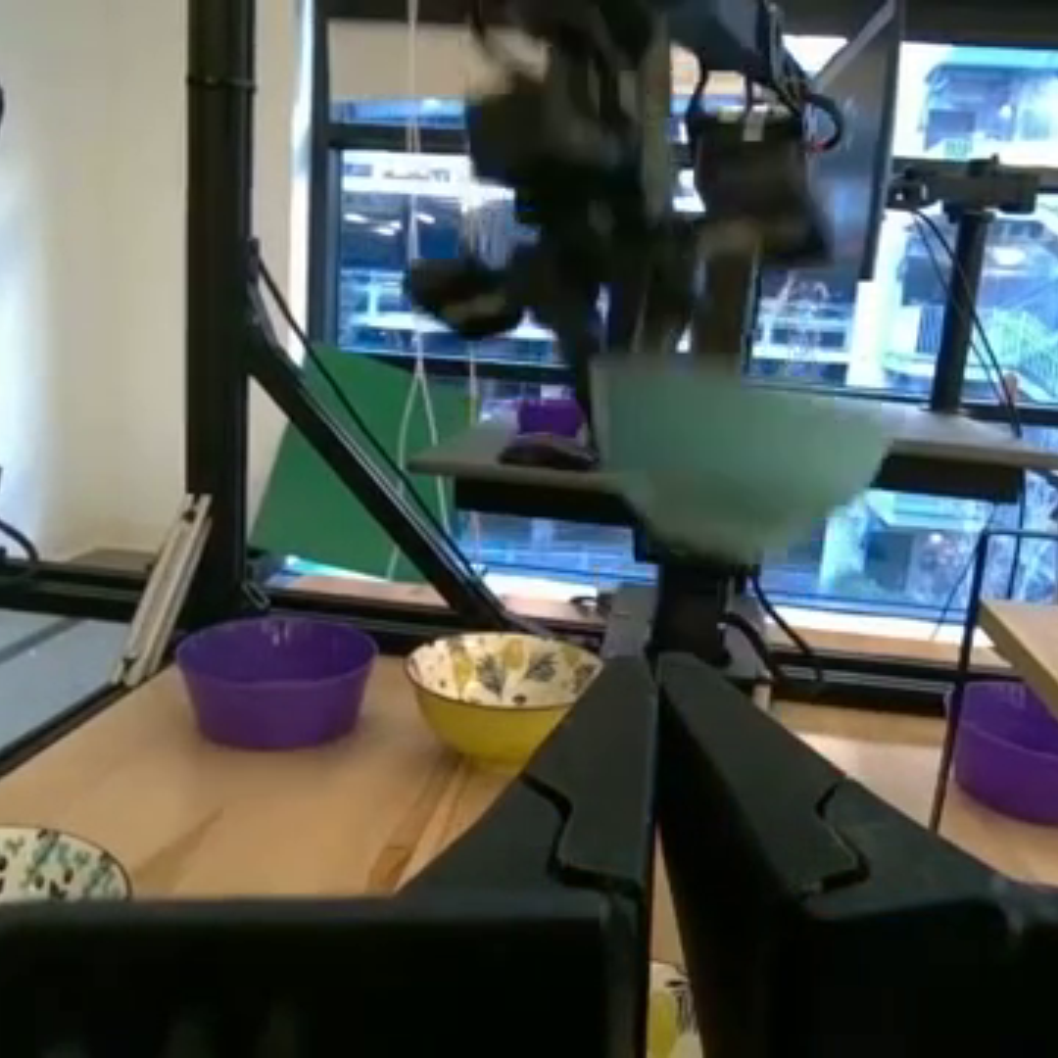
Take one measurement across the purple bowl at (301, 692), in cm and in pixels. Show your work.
Actual size ~ 10.3 cm
Edges: (186, 683), (365, 683)
Size in the image = 365 - 186 = 179 px
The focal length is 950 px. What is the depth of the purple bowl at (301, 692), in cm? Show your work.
Distance = focal length * actual size / size in the image = 950 * 10.3 / 179 = 54.7 cm
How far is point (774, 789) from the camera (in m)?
0.071
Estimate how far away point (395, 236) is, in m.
3.338
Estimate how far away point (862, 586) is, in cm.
326.2
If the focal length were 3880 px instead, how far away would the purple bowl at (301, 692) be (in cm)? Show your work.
Distance = focal length * actual size / size in the image = 3880 * 10.3 / 179 = 223.3 cm
